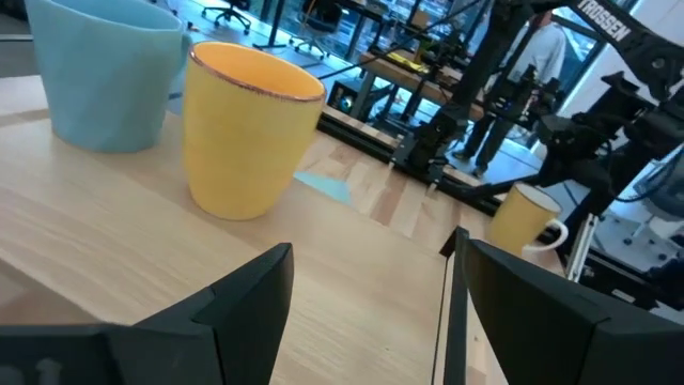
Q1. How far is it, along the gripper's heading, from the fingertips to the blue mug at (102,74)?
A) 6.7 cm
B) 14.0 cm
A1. B) 14.0 cm

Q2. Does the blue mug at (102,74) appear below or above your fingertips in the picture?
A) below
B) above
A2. B) above

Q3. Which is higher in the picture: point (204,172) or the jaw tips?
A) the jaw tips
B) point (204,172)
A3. B) point (204,172)

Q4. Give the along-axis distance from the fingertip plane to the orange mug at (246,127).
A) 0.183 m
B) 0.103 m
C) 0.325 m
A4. B) 0.103 m

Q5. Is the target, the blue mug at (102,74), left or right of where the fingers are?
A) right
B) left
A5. B) left

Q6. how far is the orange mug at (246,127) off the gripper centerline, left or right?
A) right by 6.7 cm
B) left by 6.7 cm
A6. B) left by 6.7 cm

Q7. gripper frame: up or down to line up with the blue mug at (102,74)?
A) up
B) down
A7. A) up

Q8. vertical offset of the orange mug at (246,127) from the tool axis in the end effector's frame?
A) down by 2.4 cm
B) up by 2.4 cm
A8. B) up by 2.4 cm

